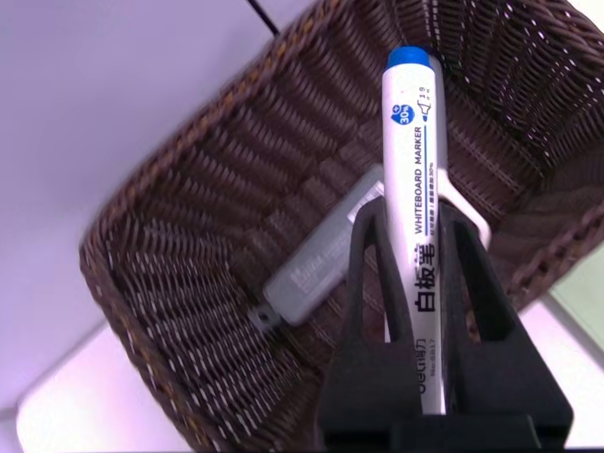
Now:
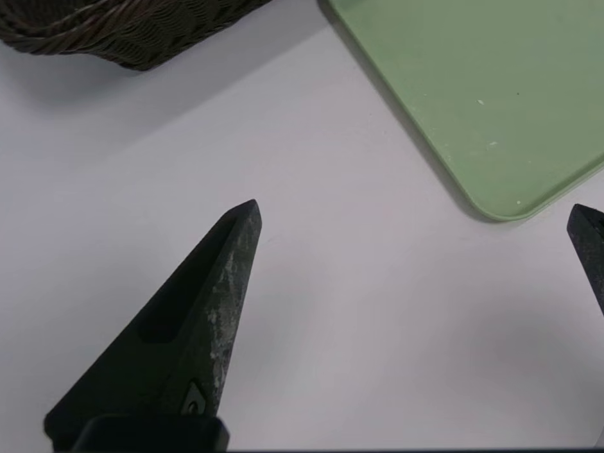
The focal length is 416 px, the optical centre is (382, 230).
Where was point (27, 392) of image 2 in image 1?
out of view
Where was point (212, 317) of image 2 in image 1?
on the gripper
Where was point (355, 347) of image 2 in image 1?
out of view
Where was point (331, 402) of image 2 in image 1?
out of view
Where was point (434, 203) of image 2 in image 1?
out of view
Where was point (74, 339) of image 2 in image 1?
out of view
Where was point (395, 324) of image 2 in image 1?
out of view
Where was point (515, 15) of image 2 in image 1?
out of view
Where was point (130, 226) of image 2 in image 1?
out of view
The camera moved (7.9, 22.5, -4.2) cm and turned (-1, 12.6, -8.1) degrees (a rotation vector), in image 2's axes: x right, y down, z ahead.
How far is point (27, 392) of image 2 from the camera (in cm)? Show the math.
Match in image 1: out of view, so can't triangulate
Estimated depth ~ 30.5 cm
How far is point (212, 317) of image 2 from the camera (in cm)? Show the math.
Match in image 1: it moves with the camera, so can't triangulate
Estimated depth ~ 8.4 cm
